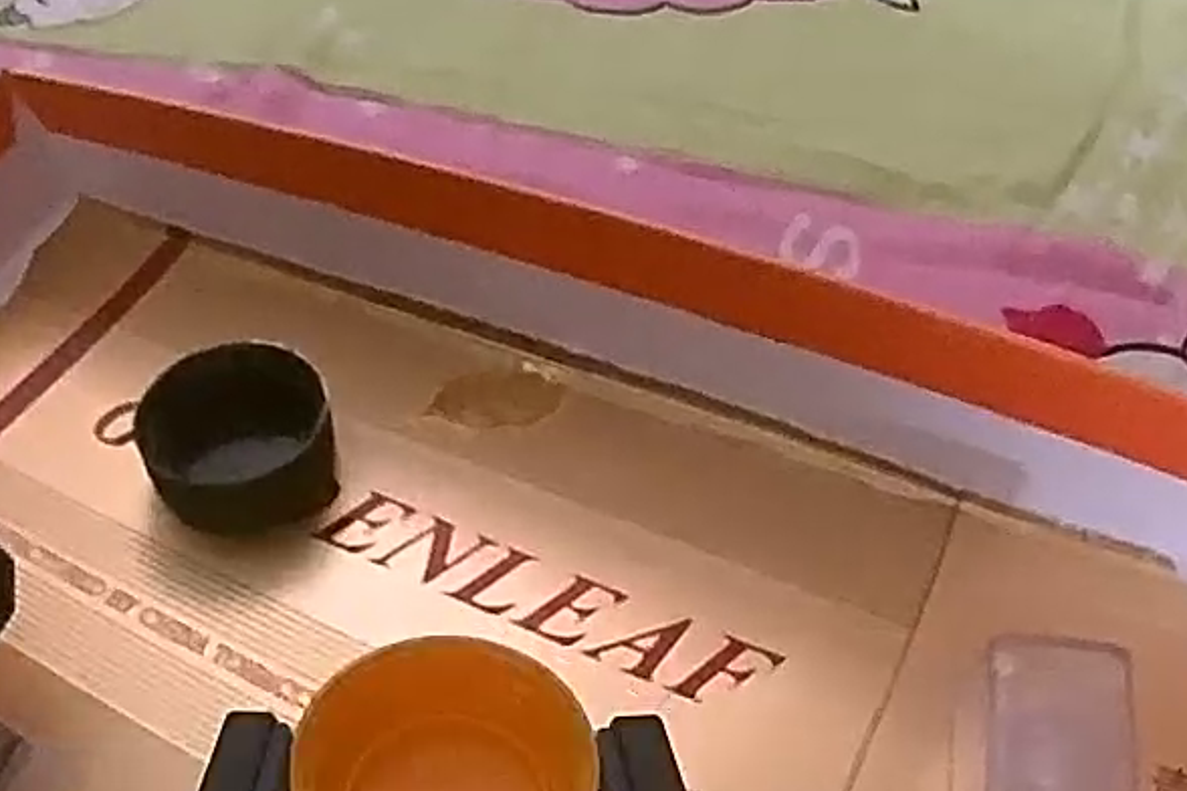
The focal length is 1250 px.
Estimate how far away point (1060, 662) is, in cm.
13.5
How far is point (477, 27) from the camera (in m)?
0.27
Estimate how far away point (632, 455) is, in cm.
18.6
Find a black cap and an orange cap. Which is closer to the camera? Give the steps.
Black cap: at (235, 424), depth ≈ 19.3 cm
Orange cap: at (449, 761), depth ≈ 11.6 cm
Comparison: 11.6 < 19.3
Closer to the camera: orange cap
